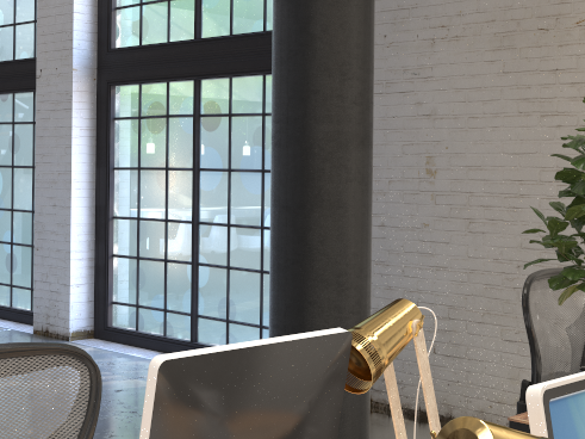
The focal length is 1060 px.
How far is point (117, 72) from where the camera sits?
890 cm

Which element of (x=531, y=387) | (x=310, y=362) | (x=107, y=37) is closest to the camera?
(x=531, y=387)

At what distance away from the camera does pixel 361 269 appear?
5.38m

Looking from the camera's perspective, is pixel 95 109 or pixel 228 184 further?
pixel 95 109

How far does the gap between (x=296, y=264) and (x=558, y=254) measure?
205 centimetres

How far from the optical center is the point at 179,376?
170 cm

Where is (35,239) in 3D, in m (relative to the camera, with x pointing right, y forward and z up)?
(-2.30, 9.33, -0.18)

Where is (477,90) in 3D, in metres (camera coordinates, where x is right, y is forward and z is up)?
(1.08, 6.23, 0.76)

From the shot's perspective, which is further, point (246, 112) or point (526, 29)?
point (246, 112)

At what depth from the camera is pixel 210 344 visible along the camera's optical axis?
8.29 metres

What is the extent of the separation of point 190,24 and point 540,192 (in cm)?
352

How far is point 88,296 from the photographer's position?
360 inches

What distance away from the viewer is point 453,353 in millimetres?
6405

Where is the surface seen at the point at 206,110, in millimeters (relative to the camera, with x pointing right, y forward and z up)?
(-675, 8248, 857)

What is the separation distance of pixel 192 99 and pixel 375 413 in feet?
9.99

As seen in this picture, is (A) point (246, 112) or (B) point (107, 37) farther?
(B) point (107, 37)

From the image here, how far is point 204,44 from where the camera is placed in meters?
8.16

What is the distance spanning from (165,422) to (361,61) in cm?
382

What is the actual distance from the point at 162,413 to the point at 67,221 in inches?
296

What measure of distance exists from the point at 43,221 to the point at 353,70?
4.74m

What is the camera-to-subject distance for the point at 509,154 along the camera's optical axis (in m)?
6.11

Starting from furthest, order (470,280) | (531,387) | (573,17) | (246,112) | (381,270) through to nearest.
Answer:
(246,112) > (381,270) > (470,280) > (573,17) > (531,387)

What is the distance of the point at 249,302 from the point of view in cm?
799
